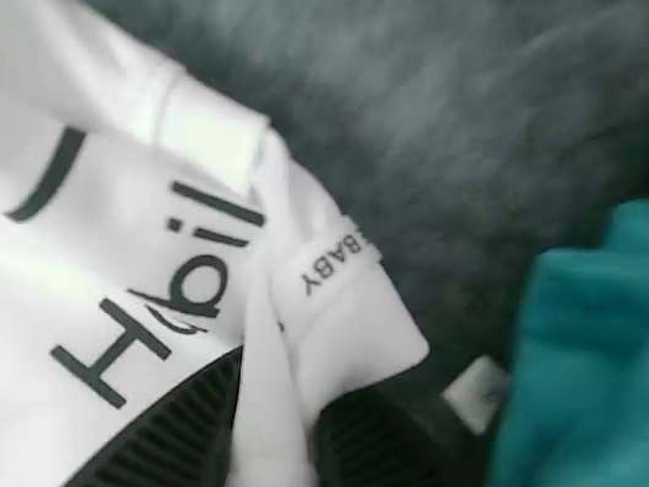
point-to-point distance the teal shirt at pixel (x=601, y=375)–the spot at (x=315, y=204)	2.6 inches.
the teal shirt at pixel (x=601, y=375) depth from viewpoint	4.3 inches.
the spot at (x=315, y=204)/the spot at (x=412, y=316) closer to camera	The spot at (x=315, y=204).
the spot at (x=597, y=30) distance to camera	4.5 inches.
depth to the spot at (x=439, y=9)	4.4 inches.
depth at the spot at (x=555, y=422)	4.3 inches.
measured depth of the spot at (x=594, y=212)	5.0 inches.
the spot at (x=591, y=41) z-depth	4.5 inches.
